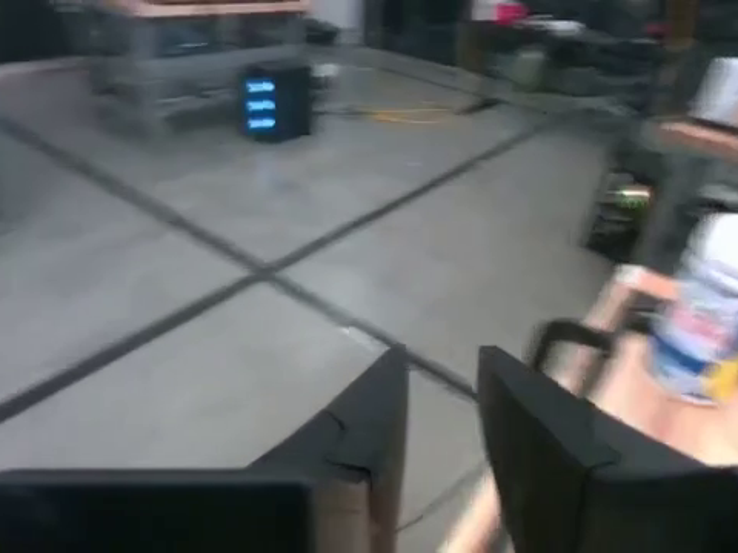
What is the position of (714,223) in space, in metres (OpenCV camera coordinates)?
(0.381, -0.059, 0.523)

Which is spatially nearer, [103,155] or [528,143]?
[103,155]

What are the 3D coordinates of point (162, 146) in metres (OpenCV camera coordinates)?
(-1.275, -0.804, 3.166)

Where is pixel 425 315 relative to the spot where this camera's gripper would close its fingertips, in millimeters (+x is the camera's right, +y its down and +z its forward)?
(211, 138, 1893)

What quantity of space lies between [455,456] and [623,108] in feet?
12.49

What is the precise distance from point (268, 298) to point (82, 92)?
111.10 inches

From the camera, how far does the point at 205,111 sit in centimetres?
346.5

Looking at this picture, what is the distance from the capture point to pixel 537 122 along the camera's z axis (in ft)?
14.16

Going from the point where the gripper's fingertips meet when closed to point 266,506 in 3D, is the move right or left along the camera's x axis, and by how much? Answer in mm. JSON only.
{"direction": "left", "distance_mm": 24}

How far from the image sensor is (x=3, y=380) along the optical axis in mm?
1611

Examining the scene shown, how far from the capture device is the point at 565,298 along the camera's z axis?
215.7 cm

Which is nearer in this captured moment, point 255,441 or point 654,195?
point 255,441

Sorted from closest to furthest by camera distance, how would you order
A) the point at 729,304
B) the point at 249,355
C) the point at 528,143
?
the point at 729,304, the point at 249,355, the point at 528,143

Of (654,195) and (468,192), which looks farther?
(468,192)

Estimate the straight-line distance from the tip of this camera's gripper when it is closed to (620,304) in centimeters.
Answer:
69.8

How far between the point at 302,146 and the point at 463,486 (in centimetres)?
256.6

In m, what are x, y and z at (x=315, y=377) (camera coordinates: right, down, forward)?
(-0.177, 0.341, 1.698)

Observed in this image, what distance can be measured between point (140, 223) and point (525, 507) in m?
2.61

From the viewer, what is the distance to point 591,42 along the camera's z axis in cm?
372.8

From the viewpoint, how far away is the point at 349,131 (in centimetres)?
367.6

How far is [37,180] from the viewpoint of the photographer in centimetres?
268.0

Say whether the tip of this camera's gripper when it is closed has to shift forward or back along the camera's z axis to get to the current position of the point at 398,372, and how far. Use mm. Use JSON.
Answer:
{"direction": "back", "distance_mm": 19}

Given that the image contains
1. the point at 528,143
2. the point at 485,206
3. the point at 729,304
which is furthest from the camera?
the point at 528,143

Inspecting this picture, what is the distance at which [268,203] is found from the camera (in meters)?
2.69

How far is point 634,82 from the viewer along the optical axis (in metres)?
3.92

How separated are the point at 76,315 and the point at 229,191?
112.4 centimetres

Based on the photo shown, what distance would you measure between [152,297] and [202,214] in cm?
68.1
